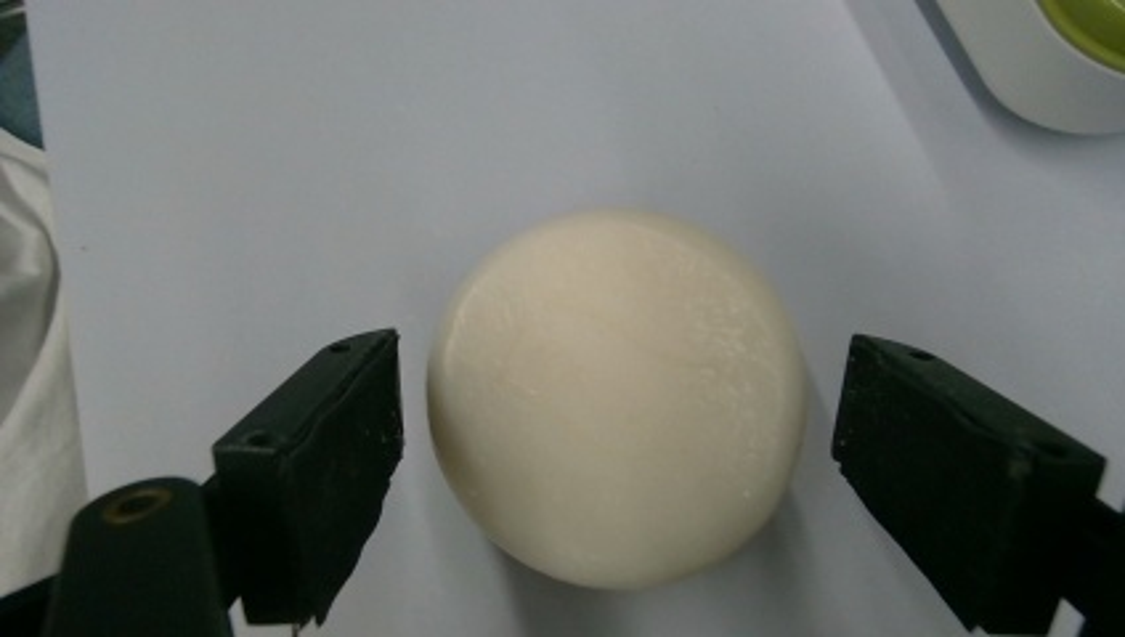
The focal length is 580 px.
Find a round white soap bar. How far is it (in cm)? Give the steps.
Position in the image: (619, 378)
Endpoints: (615, 211), (615, 587)
Apparent span = 587 − 211 = 376 px
Physical span ≈ 6.4 cm
Distance from the camera = focal length × physical span ÷ apparent span = 580 × 6.4 ÷ 376 = 9.9 cm
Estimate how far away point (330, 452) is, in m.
0.07
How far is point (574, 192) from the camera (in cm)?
14.0
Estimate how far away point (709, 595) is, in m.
0.12
